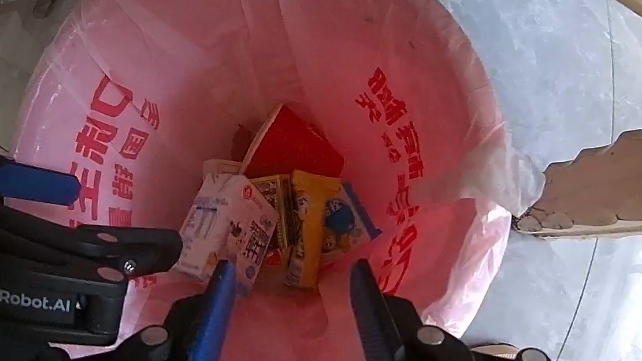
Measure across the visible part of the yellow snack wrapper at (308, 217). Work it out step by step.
Real span ≈ 9.9 cm
Edge pixels: (294, 286), (317, 175)
Span in pixels = √((317 − 294)² + (286 − 175)²) = 113 px
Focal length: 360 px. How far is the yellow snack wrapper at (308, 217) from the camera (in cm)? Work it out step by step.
Distance from the camera = focal length × real span ÷ span in pixels = 360 × 9.9 ÷ 113 = 31.5 cm
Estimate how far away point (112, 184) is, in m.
0.243
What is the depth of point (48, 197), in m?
0.169
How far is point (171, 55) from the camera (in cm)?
23.3
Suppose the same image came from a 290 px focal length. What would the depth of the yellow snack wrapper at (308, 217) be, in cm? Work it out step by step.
Distance from the camera = focal length × real span ÷ span in pixels = 290 × 9.9 ÷ 113 = 25.4 cm
